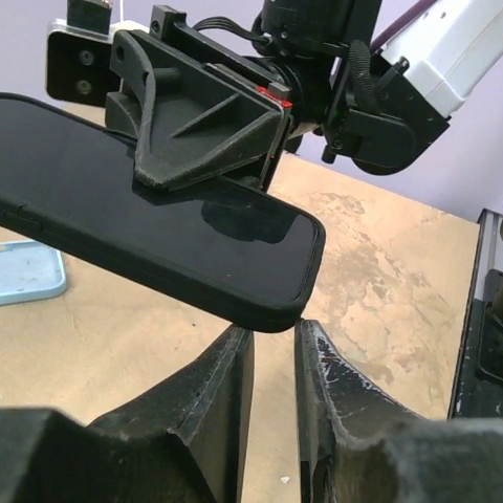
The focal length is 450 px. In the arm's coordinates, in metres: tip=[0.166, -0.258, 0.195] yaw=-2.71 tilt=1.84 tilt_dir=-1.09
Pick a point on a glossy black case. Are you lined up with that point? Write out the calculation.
Glossy black case: pixel (213, 243)
Where the gripper would land, going straight down: (275, 331)
Offset right in the image ≈ -0.024 m
Offset up in the image ≈ 0.017 m
Image right, in the arm's axes = (cos(yaw), sin(yaw)) = (cos(-2.71), sin(-2.71)) = (-0.908, -0.418)
Image up, in the arm's axes = (-sin(yaw), cos(yaw)) = (0.418, -0.908)
Move = offset right × image right + offset up × image up = -0.024 × (-0.908, -0.418) + 0.017 × (0.418, -0.908) = (0.029, -0.005) m
New position = tip + move = (0.166, -0.258) + (0.029, -0.005) = (0.195, -0.263) m
Length of the move = √(0.029² + (-0.005)²) = 0.029 m
Lined up (within 0.02 m)? 0.029 ≥ 0.02, so no
